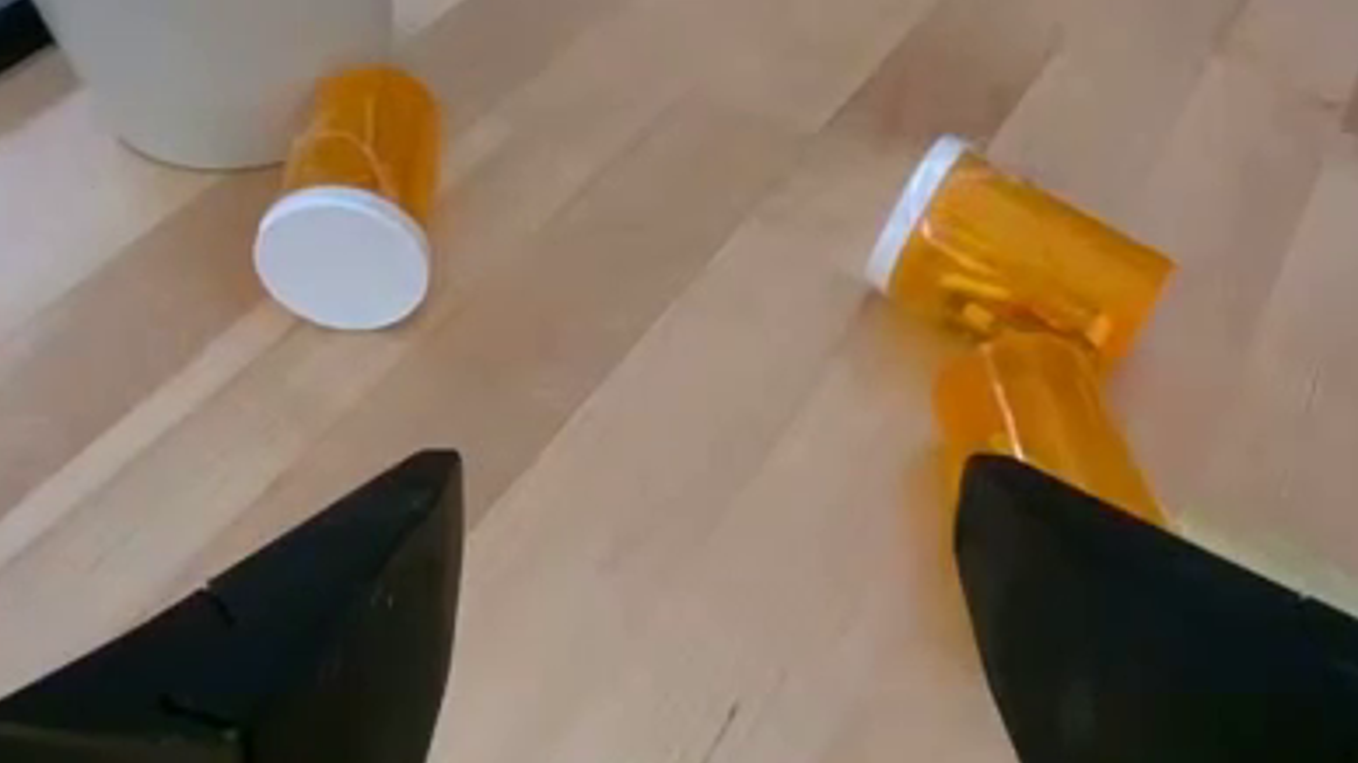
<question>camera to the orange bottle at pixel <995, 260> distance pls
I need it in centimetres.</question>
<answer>That's 29.5 centimetres.</answer>
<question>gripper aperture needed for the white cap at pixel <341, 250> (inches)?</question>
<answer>About 1.7 inches, judging by the image.</answer>
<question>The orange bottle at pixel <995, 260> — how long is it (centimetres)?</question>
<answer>Maybe 6.9 centimetres.</answer>
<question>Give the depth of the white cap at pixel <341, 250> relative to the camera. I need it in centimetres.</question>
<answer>Close to 29.2 centimetres.</answer>
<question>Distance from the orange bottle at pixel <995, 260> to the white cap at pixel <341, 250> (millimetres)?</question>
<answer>Best guess: 170 millimetres.</answer>
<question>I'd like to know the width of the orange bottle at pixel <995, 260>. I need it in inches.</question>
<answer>Close to 1.6 inches.</answer>
